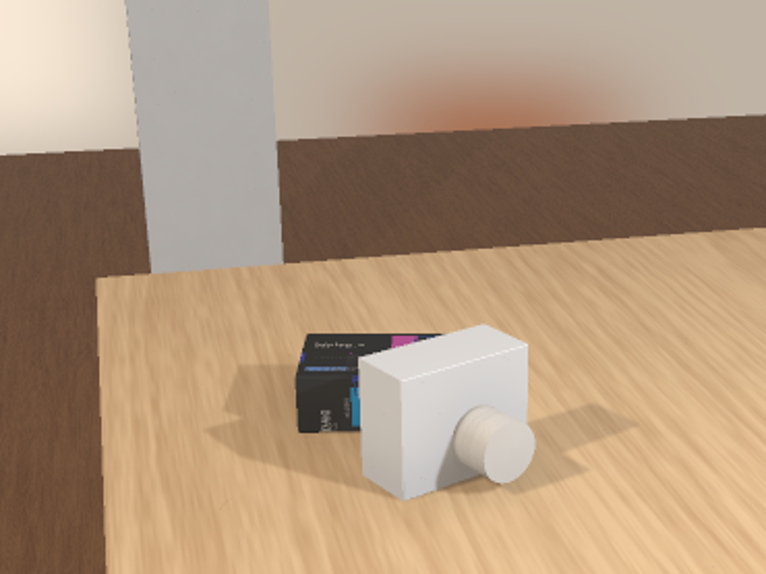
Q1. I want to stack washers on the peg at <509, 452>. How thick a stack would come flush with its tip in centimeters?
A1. 3.0 centimeters

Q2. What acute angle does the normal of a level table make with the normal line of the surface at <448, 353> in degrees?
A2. 0 degrees

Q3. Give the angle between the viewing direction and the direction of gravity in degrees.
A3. 71 degrees

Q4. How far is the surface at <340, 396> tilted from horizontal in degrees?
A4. 90 degrees

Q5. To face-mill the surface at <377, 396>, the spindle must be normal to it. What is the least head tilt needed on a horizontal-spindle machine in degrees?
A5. 0 degrees

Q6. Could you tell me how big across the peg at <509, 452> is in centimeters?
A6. 3.7 centimeters

